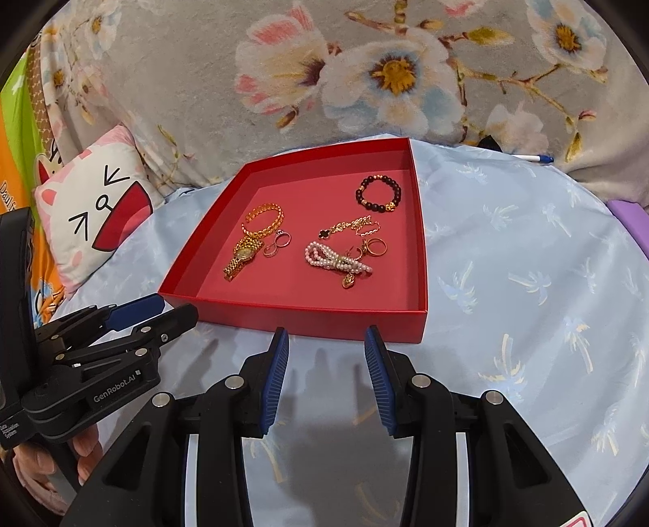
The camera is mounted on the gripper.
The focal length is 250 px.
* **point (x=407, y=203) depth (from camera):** 264 millimetres.
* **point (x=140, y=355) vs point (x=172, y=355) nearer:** Point (x=140, y=355).
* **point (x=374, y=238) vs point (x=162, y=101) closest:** Point (x=374, y=238).
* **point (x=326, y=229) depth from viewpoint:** 272 millimetres.
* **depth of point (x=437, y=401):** 66 millimetres.
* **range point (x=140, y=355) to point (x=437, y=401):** 126 millimetres.
